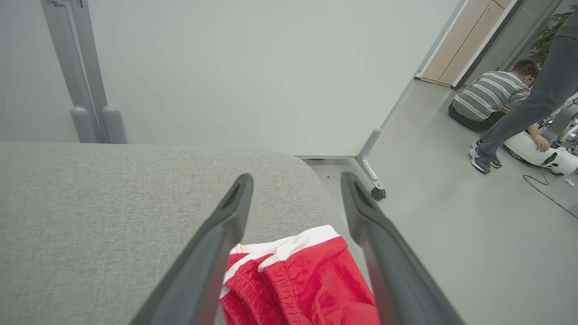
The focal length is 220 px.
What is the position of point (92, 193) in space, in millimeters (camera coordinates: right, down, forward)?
(-208, 34, 230)

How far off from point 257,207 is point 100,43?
1.577ft

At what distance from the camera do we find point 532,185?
1470 mm

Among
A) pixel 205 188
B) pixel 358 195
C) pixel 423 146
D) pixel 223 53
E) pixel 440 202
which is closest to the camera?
pixel 358 195

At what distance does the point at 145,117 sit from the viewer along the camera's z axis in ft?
1.864

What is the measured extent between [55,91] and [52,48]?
0.328 ft

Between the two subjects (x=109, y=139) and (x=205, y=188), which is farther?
(x=109, y=139)

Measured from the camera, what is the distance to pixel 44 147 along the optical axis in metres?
0.243

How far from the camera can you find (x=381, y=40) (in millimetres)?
611

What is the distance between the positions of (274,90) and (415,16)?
1.424 feet

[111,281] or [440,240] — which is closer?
[111,281]

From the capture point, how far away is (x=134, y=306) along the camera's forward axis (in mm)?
183

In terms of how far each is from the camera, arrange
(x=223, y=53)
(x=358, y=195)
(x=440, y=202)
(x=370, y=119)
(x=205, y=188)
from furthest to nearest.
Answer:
(x=440, y=202) > (x=370, y=119) > (x=223, y=53) > (x=205, y=188) > (x=358, y=195)

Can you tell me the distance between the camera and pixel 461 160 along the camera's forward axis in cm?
148.8

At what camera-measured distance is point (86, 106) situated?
505mm

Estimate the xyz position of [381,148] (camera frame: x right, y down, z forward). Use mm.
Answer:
(551, -74, 1303)

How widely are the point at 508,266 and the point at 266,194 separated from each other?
1.197 meters

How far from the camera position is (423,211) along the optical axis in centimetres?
100.8

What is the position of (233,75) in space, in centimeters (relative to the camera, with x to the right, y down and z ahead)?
(-14.0, -21.8, 56.3)

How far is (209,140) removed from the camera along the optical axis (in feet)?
2.186

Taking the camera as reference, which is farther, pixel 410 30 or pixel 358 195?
pixel 410 30

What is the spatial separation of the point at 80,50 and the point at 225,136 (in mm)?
371

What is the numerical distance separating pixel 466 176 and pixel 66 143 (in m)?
1.768
